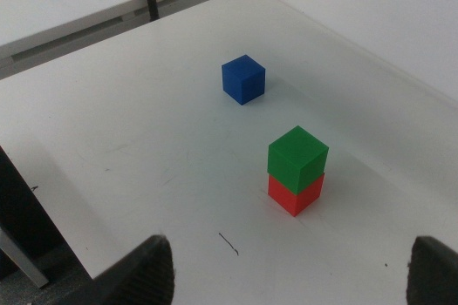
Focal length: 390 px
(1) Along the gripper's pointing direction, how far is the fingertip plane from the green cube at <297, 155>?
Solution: 320 mm
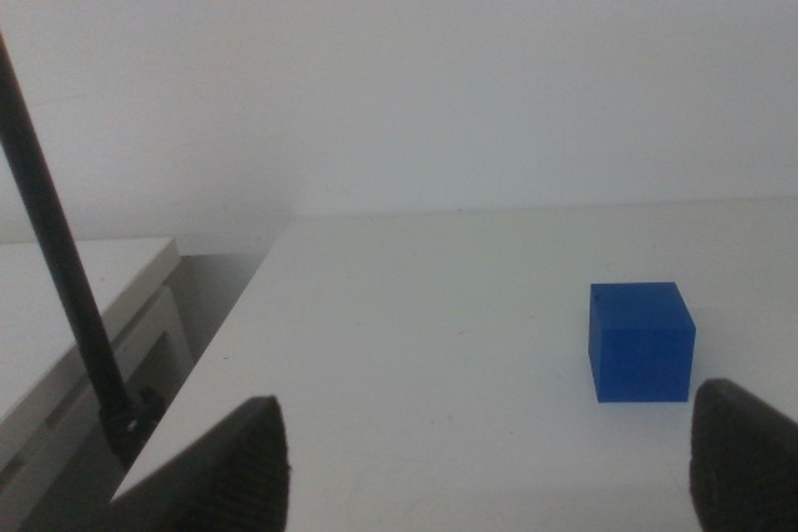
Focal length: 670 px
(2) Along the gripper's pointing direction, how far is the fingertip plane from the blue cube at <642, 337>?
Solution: 226 mm
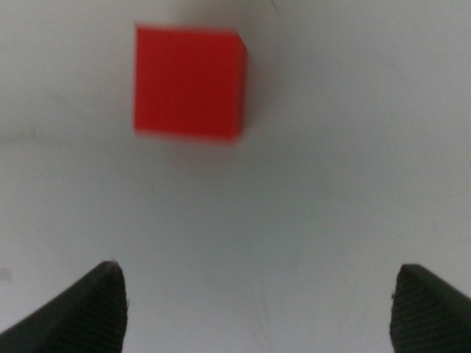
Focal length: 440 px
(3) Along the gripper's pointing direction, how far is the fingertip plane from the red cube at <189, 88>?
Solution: 98 mm
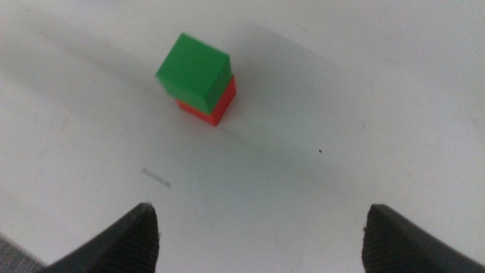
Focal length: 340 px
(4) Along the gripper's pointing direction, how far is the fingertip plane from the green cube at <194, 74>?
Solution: 215 mm
